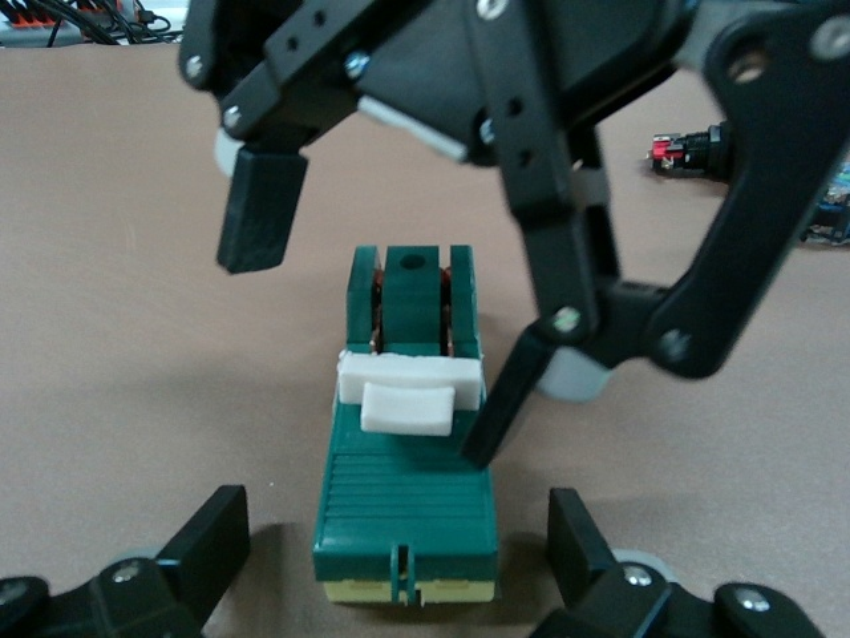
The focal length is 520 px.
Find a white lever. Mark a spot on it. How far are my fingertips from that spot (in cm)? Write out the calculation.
Where the fingertips would meet: at (396, 519), depth ≈ 16.4 cm
White lever: at (405, 395), depth ≈ 13.2 cm
Ahead = object depth - fingertip depth = 13.2 - 16.4 = -3.2 cm
Right of the fingertips ≈ 0.4 cm
Down from the fingertips ≈ -4.4 cm
Distance = √(ahead² + right² + down²) = √((-3.2)² + 0.4² + (-4.4)²) = 5.5 cm
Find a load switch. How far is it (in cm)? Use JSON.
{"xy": [405, 459], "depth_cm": 13.3}
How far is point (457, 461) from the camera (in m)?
0.132
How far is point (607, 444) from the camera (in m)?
0.174
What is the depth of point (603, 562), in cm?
11.4
